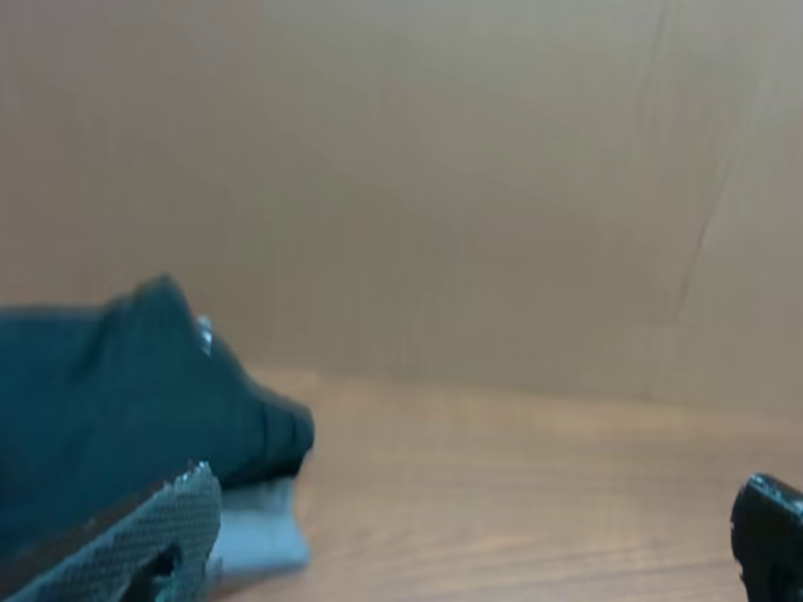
required lateral move for the black cloth at (94, 398): left
axial distance tip to the black cloth at (94, 398): 212 millimeters
